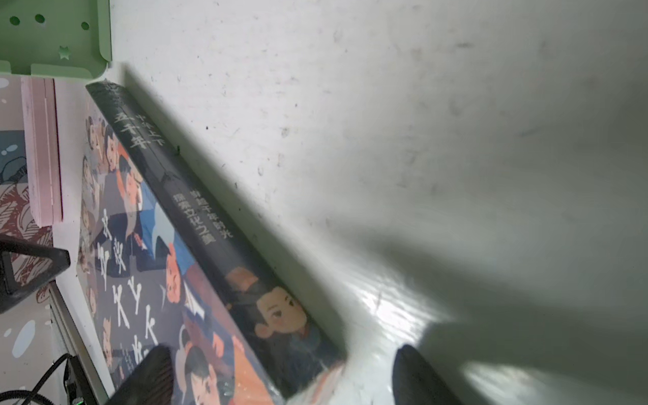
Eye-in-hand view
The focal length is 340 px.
Question: how far away is the surface at (617, 349) from the surface at (313, 87)
Answer: Approximately 3.7 inches

Question: Which is at less depth: the surface at (171, 104) or the surface at (402, 135)?
Answer: The surface at (402, 135)

Question: Could you check if the surface at (458, 324) is closer to the camera than 2 inches?
Answer: No

Question: How far away from the viewer does the surface at (555, 179) sit?
Answer: Approximately 3.0 inches

Question: In terms of distance to the camera, which is greater: the surface at (617, 349) or the surface at (385, 242)?
Answer: The surface at (385, 242)

Question: need distance the surface at (458, 324) to the surface at (171, 104)
Answer: Approximately 6.7 inches

Question: How far is the surface at (313, 87) from where the picture was taken?
Answer: Approximately 4.5 inches

